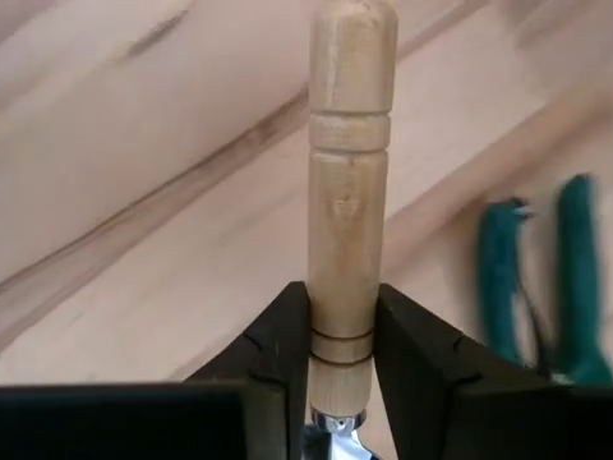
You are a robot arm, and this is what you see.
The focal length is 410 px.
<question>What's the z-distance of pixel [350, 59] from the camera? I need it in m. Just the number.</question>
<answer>0.076</answer>
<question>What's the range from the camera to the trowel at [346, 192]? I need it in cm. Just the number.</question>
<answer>8.4</answer>
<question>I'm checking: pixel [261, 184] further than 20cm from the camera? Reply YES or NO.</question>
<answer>NO</answer>
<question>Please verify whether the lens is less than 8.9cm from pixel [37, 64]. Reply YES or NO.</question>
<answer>NO</answer>
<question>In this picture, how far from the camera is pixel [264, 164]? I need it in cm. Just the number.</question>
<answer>13.6</answer>
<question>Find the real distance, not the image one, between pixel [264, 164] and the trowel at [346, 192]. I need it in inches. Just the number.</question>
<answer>2.3</answer>
